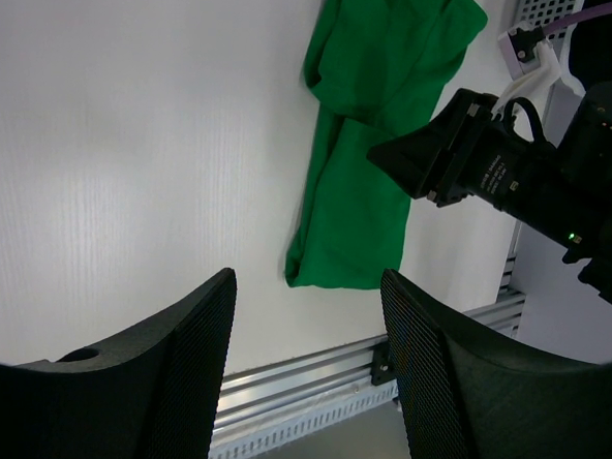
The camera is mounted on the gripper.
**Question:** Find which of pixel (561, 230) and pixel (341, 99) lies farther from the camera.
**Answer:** pixel (341, 99)

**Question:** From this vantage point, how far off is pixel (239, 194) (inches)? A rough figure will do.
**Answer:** 16 inches

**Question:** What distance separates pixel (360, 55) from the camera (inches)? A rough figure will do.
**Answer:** 17 inches

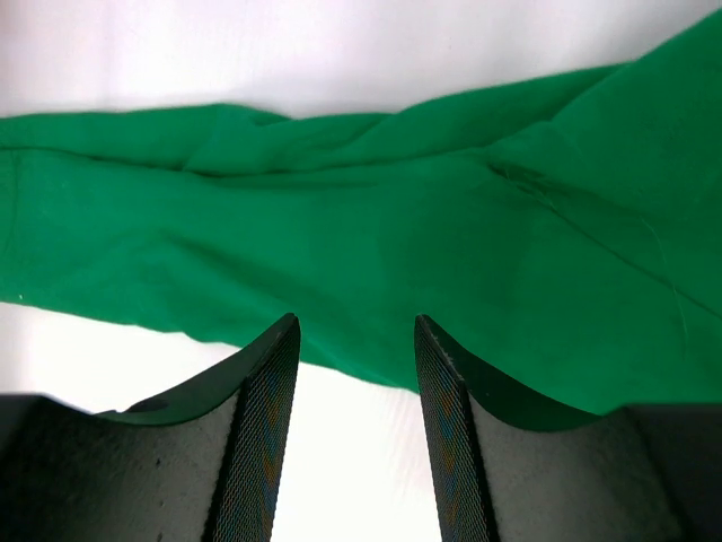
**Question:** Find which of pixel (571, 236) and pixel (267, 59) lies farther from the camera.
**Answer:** pixel (267, 59)

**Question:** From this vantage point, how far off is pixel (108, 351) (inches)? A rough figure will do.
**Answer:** 13 inches

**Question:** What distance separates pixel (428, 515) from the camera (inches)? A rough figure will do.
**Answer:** 9 inches

